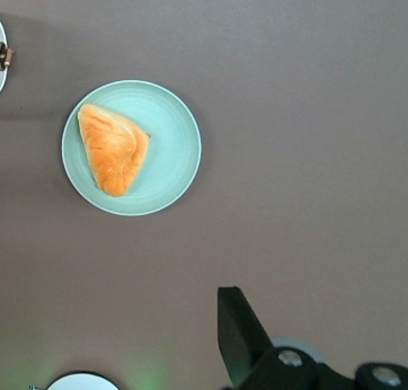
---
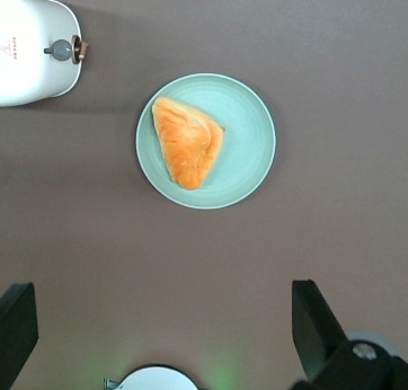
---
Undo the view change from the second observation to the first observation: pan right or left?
left
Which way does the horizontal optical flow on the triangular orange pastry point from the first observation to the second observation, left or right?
right
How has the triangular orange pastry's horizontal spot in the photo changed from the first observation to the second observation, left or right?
right
